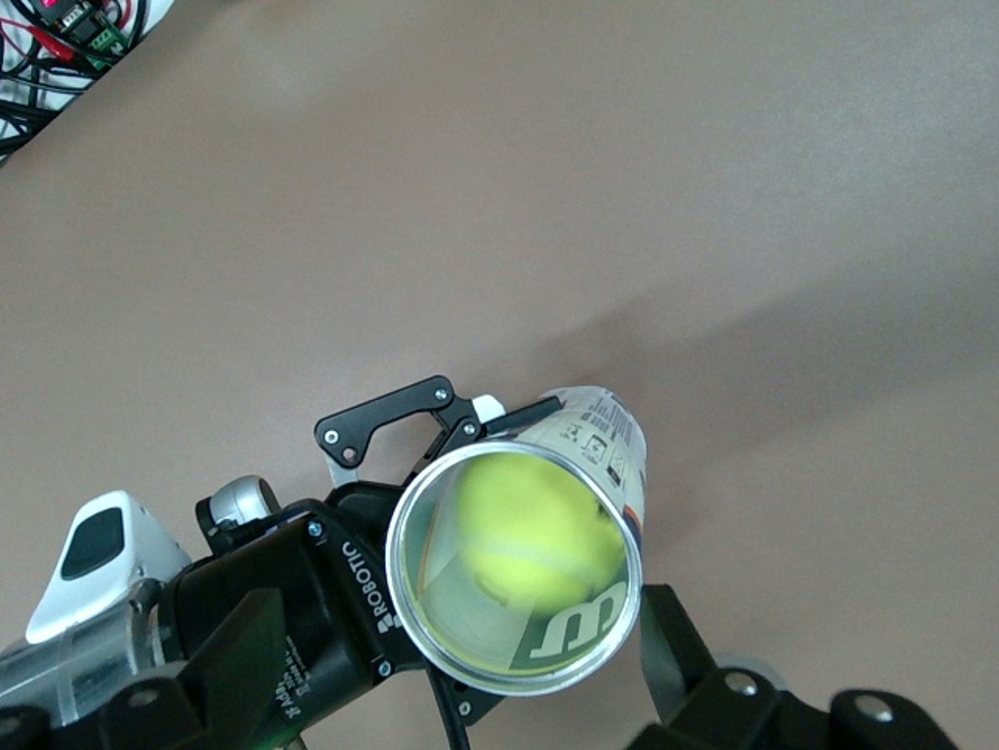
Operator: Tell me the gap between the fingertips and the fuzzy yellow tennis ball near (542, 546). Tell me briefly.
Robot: The distance separating the fuzzy yellow tennis ball near (542, 546) from the fingertips is 4.3 cm.
